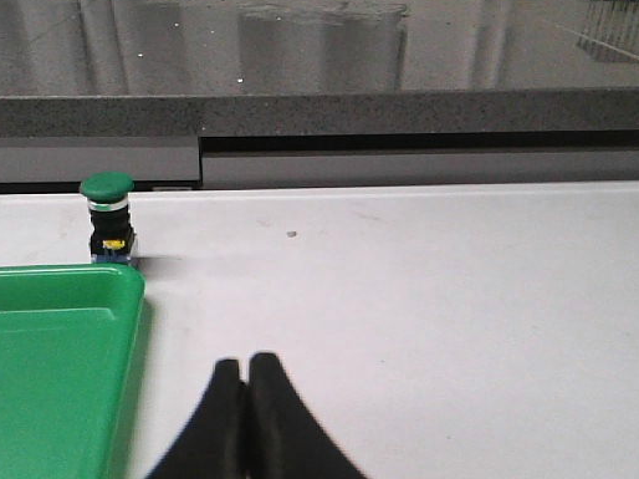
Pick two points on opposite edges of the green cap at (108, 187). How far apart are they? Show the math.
Physical size ≈ 3.7 cm
Opposite edges: (80, 187), (133, 187)
Size in pixels = 133 − 80 = 53 px
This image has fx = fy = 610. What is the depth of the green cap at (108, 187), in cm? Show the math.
Distance = focal length × physical size / size in pixels = 610 × 3.7 / 53 = 42.6 cm
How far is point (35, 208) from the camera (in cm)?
57.3
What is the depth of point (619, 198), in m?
0.574
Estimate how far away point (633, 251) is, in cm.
49.0
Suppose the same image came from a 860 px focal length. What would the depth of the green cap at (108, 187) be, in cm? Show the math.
Distance = focal length × physical size / size in pixels = 860 × 3.7 / 53 = 60.0 cm
